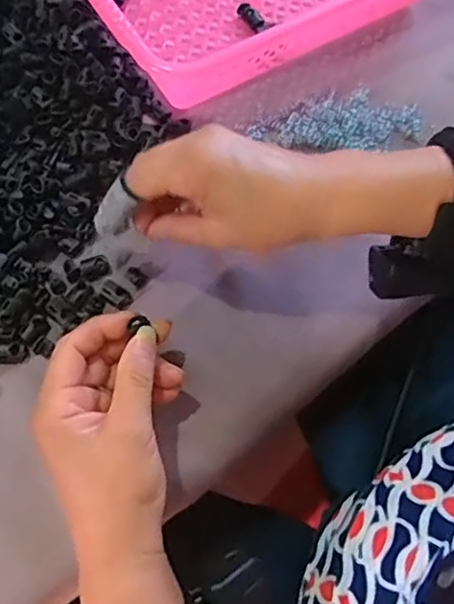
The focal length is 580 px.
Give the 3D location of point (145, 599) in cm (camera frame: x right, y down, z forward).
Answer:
(-4.2, 14.5, 30.0)

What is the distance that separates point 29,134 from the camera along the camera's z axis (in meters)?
0.432

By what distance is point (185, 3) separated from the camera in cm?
51.1

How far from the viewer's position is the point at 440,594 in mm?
264

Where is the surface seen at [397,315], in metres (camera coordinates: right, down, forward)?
(0.114, 0.007, 0.414)

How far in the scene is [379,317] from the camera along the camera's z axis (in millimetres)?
412

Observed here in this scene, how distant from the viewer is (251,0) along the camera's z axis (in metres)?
0.517

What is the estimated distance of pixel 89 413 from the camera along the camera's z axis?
0.316 metres

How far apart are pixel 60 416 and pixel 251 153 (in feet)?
0.591

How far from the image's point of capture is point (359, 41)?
51.2 cm

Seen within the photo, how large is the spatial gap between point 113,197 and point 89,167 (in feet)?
0.330

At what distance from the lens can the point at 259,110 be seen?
1.562ft

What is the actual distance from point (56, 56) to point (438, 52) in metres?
0.329

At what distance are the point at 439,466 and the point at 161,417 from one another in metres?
0.168

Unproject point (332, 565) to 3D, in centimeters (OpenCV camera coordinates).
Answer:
(6.0, 15.4, 37.1)

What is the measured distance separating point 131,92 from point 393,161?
0.222 meters

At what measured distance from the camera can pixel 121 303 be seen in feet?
1.314
